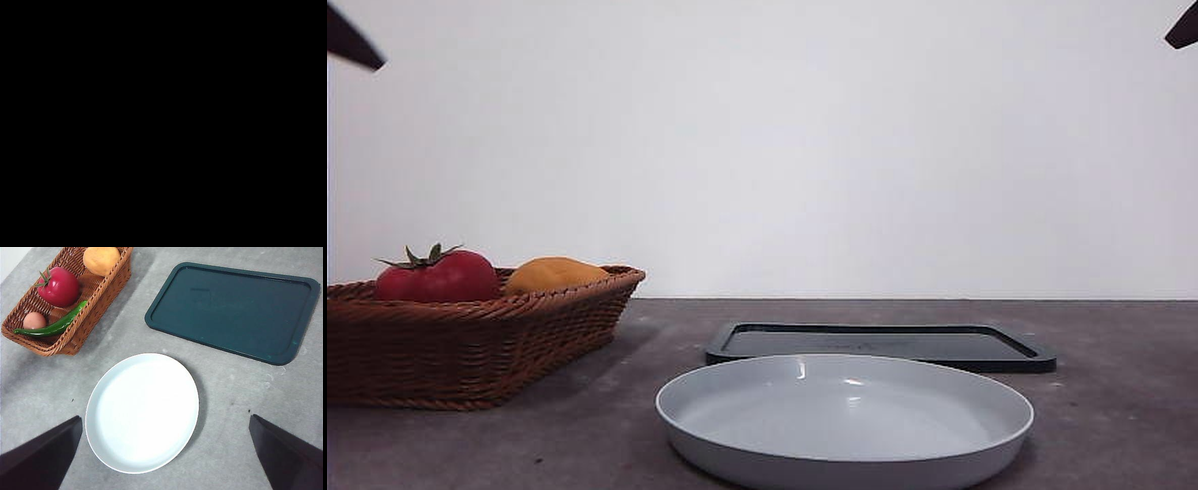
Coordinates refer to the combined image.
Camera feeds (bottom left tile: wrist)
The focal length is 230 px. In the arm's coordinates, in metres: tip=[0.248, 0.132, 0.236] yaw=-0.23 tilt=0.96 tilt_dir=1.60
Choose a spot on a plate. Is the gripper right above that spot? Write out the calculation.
Plate: at (142, 411)
Going straight down, the gripper lands at: (221, 471)
Gap right in the image ≈ -0.110 m
Gap up in the image ≈ 0.088 m
Image right, in the arm's axes = (cos(yaw), sin(yaw)) = (cos(-0.23), sin(-0.23)) = (0.974, -0.228)
Image up, in the arm's axes = (-sin(yaw), cos(yaw)) = (0.228, 0.974)
Move = gap right × image right + gap up × image up = -0.110 × (0.974, -0.228) + 0.088 × (0.228, 0.974) = (-0.087, 0.111) m
Goal = tip + move = (0.248, 0.132) + (-0.087, 0.111) = (0.161, 0.243) m
Length of the move = √((-0.087)² + 0.111²) = 0.141 m
Lined up (within 0.02 m)? 0.141 ≥ 0.02, so no
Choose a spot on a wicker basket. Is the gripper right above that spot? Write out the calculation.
Wicker basket: at (107, 292)
Going straight down, the gripper lands at: (221, 471)
Gap right in the image ≈ -0.180 m
Gap up in the image ≈ 0.329 m
Image right, in the arm's axes = (cos(yaw), sin(yaw)) = (cos(-0.23), sin(-0.23)) = (0.974, -0.228)
Image up, in the arm's axes = (-sin(yaw), cos(yaw)) = (0.228, 0.974)
Move = gap right × image right + gap up × image up = -0.180 × (0.974, -0.228) + 0.329 × (0.228, 0.974) = (-0.100, 0.361) m
Goal = tip + move = (0.248, 0.132) + (-0.100, 0.361) = (0.148, 0.493) m
Length of the move = √((-0.100)² + 0.361²) = 0.375 m
Lined up (within 0.02 m)? 0.375 ≥ 0.02, so no
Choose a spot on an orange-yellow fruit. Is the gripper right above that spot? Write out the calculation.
Orange-yellow fruit: at (101, 259)
Going straight down, the gripper lands at: (221, 471)
Gap right in the image ≈ -0.180 m
Gap up in the image ≈ 0.389 m
Image right, in the arm's axes = (cos(yaw), sin(yaw)) = (cos(-0.23), sin(-0.23)) = (0.974, -0.228)
Image up, in the arm's axes = (-sin(yaw), cos(yaw)) = (0.228, 0.974)
Move = gap right × image right + gap up × image up = -0.180 × (0.974, -0.228) + 0.389 × (0.228, 0.974) = (-0.087, 0.420) m
Goal = tip + move = (0.248, 0.132) + (-0.087, 0.420) = (0.161, 0.552) m
Length of the move = √((-0.087)² + 0.420²) = 0.429 m
Lined up (within 0.02 m)? 0.429 ≥ 0.02, so no
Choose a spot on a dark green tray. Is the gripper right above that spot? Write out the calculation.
Dark green tray: at (232, 309)
Going straight down, the gripper lands at: (221, 471)
Gap right in the image ≈ 0.051 m
Gap up in the image ≈ 0.249 m
Image right, in the arm's axes = (cos(yaw), sin(yaw)) = (cos(-0.23), sin(-0.23)) = (0.974, -0.228)
Image up, in the arm's axes = (-sin(yaw), cos(yaw)) = (0.228, 0.974)
Move = gap right × image right + gap up × image up = 0.051 × (0.974, -0.228) + 0.249 × (0.228, 0.974) = (0.106, 0.231) m
Goal = tip + move = (0.248, 0.132) + (0.106, 0.231) = (0.354, 0.363) m
Length of the move = √(0.106² + 0.231²) = 0.254 m
Lined up (within 0.02 m)? 0.254 ≥ 0.02, so no
